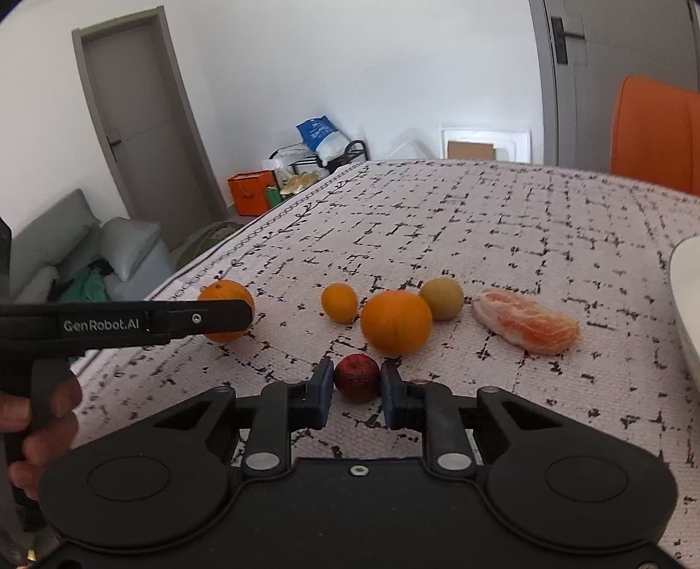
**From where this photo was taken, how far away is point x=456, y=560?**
About 0.033 m.

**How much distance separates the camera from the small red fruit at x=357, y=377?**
About 0.130 m.

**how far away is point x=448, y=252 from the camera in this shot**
About 0.240 m.

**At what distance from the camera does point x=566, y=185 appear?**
About 0.309 m.

